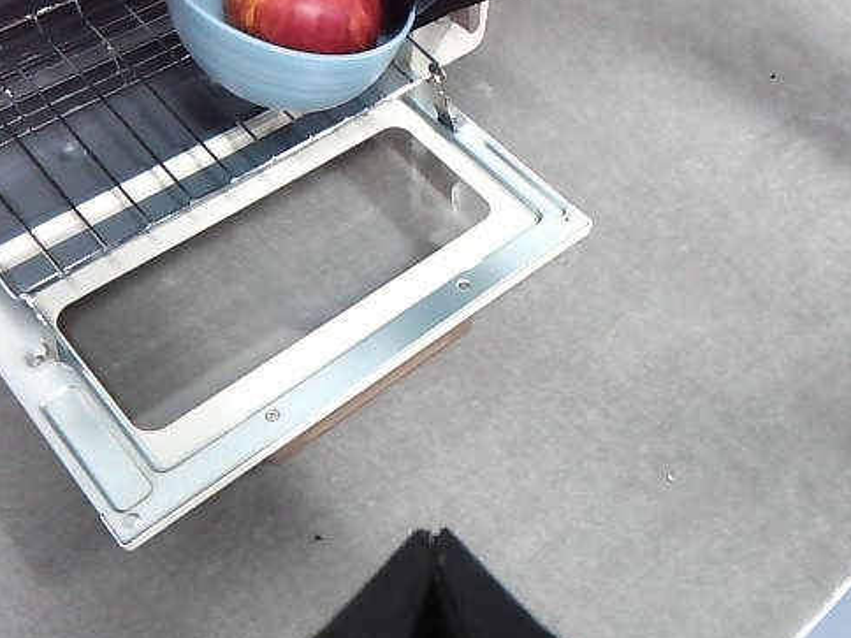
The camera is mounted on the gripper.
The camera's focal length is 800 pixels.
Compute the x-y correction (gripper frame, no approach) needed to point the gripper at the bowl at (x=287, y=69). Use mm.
You'd move 66 mm left and 82 mm up.

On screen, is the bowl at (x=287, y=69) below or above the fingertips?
In the picture, the bowl at (x=287, y=69) is above the fingertips.

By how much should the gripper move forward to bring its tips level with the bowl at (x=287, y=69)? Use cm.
Approximately 28.4 cm.

